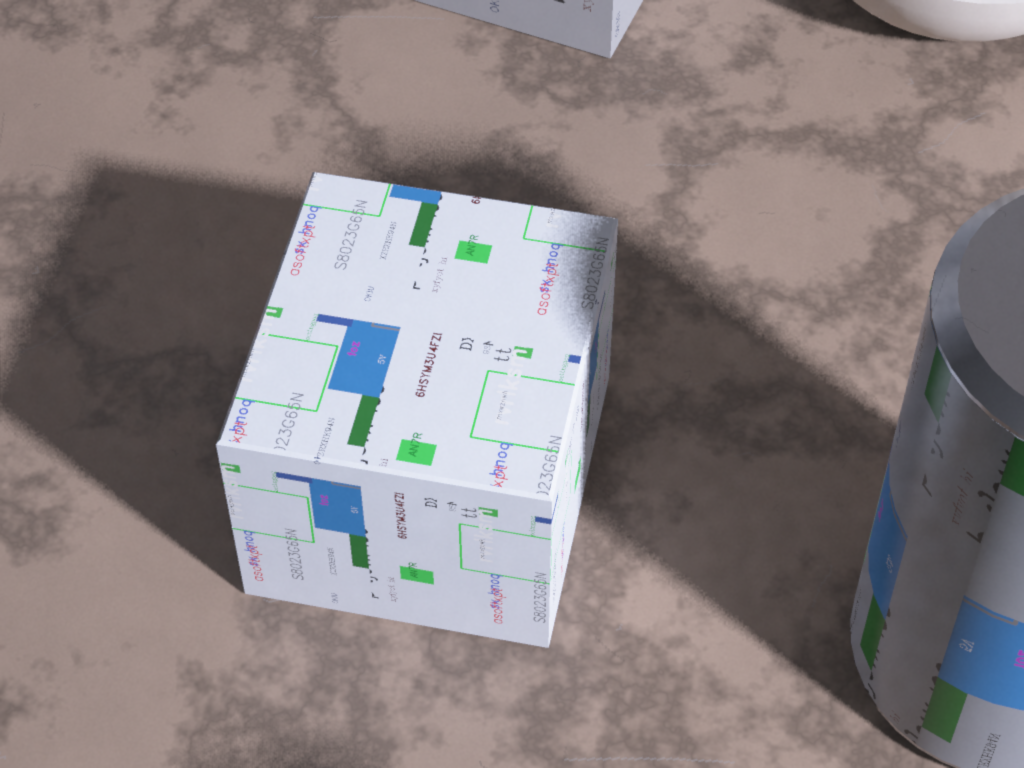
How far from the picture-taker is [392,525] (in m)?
0.44

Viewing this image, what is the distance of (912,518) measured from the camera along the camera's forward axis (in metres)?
0.41

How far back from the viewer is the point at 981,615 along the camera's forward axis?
0.40m

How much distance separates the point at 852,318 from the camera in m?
0.53

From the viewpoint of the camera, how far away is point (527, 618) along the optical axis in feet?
1.51

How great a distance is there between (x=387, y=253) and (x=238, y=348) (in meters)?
0.07

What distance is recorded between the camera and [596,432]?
0.50 m

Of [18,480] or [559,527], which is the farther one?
[18,480]

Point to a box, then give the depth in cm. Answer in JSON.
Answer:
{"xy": [422, 407], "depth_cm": 43.6}

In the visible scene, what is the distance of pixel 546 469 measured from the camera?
1.401ft

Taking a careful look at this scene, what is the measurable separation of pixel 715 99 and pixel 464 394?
16.7 centimetres

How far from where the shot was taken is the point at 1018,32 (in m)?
0.56

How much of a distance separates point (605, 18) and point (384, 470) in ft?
0.62

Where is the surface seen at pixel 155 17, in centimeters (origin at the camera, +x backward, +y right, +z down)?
(-59.1, -9.9, -10.1)

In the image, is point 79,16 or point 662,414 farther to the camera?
point 79,16

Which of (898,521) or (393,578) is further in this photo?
(393,578)

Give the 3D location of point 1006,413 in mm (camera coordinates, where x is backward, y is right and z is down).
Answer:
(-361, 84, 5)

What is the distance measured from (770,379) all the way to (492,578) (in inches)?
3.99
